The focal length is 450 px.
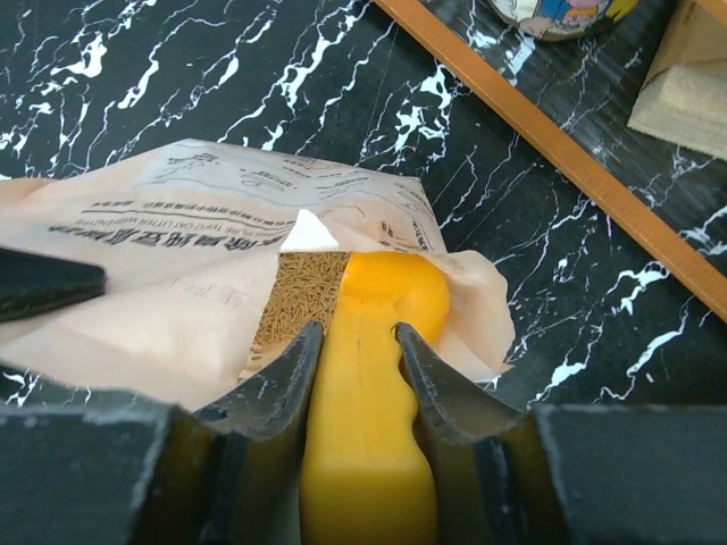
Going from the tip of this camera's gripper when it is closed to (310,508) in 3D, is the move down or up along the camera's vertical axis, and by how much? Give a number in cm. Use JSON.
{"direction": "down", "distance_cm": 1.8}

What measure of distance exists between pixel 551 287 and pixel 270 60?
296 millimetres

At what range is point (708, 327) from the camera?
1.086 ft

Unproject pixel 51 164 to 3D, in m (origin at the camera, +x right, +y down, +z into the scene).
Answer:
(-0.287, -0.103, 0.399)

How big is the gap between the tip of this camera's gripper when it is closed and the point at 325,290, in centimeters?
2.1

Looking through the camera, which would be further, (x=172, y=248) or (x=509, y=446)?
(x=172, y=248)

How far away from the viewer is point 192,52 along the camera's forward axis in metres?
0.382

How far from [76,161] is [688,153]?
1.667ft

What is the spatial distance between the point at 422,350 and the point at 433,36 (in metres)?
0.297

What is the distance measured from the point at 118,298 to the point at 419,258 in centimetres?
10.4

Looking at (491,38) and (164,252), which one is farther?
(491,38)

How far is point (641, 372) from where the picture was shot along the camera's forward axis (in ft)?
1.106

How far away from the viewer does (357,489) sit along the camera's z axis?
71mm

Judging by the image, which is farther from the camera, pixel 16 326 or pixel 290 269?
pixel 290 269

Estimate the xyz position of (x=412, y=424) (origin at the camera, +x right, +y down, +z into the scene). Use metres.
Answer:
(0.009, 0.028, 0.086)

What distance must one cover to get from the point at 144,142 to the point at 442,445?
0.411 meters

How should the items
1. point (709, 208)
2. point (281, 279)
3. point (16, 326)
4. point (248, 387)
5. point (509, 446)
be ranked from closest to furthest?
point (509, 446) < point (248, 387) < point (16, 326) < point (281, 279) < point (709, 208)

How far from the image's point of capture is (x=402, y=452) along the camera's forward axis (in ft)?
0.250

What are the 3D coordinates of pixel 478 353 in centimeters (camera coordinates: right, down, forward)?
(4.7, 3.2, 18.7)

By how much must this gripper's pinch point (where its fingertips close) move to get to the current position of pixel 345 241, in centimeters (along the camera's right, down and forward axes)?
(-0.6, -3.2, 1.0)

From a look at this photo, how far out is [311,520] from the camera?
7.2 centimetres

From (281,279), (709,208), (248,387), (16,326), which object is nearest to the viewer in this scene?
(248,387)

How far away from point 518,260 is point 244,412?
30.8 cm

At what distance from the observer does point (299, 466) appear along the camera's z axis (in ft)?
0.271

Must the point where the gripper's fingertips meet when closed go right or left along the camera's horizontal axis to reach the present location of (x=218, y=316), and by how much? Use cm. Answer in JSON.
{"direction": "left", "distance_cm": 4.3}

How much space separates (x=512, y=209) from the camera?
0.349 metres

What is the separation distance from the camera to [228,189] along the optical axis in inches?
8.67
